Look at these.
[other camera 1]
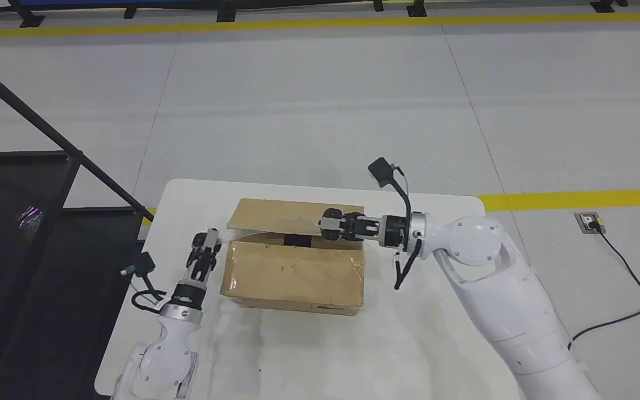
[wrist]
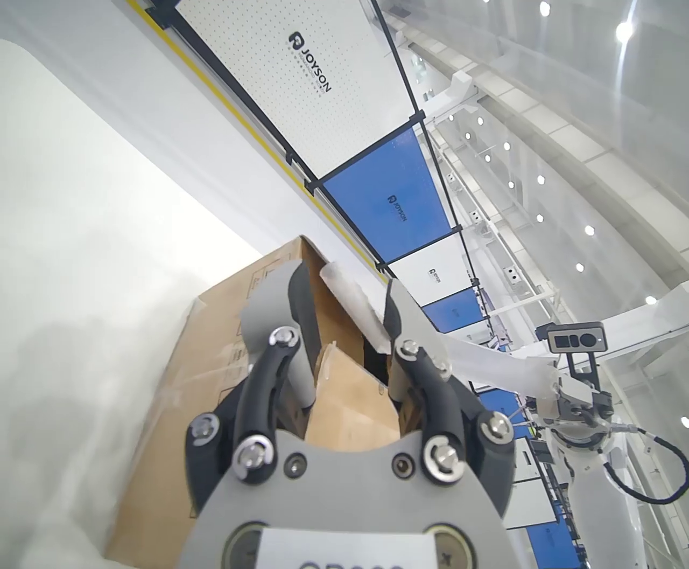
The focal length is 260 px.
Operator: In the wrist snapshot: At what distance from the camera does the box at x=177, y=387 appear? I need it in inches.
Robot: 8 in from the camera.
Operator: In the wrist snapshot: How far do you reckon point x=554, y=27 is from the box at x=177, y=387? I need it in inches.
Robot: About 360 in apart.
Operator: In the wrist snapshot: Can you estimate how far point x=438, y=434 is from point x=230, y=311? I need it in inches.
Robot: 8 in or so.
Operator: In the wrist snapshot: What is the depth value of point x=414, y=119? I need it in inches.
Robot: That's 80 in.
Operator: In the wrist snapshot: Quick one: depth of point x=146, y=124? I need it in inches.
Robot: I'd estimate 42 in.
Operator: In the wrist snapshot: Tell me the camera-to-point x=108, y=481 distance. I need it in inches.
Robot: It's 7 in away.
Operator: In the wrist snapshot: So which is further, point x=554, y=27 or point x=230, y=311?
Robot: Point x=554, y=27 is farther.
